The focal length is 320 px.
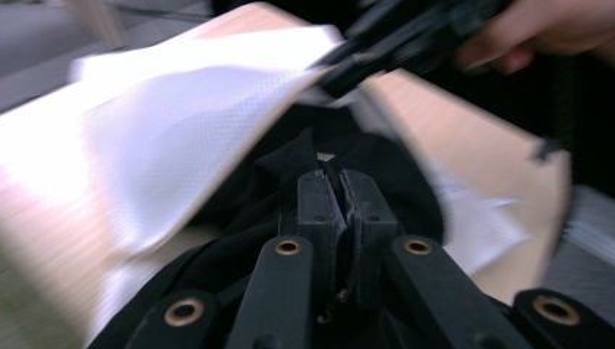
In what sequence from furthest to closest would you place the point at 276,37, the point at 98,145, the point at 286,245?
1. the point at 276,37
2. the point at 98,145
3. the point at 286,245

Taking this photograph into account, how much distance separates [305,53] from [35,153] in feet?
1.229

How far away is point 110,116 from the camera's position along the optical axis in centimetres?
37.7

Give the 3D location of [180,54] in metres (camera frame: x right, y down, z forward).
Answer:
(-0.189, -0.178, 0.473)

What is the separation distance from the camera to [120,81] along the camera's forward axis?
1.412 ft

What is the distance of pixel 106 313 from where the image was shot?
0.268 metres

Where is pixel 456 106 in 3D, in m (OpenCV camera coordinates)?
(0.216, -0.099, 0.460)

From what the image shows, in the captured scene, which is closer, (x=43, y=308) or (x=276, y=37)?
(x=43, y=308)

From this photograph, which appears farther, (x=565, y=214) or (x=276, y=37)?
(x=276, y=37)

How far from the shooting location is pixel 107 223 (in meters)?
0.314

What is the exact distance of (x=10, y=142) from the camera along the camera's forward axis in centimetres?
36.1

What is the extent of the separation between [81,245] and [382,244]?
325mm

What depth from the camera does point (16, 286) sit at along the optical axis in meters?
0.274

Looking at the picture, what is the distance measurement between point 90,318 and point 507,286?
0.381 meters

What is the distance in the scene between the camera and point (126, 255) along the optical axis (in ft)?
0.973

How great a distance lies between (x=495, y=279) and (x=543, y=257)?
6.6 cm

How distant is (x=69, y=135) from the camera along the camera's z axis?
372mm

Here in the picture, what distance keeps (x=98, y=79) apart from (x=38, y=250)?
24.2 centimetres

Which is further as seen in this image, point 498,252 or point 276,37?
point 276,37

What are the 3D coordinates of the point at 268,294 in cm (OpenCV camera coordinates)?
(-0.7, 2.2, 5.8)

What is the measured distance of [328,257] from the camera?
0.081 metres

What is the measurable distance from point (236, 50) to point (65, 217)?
0.322 meters

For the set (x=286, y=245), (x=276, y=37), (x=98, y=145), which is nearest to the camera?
(x=286, y=245)
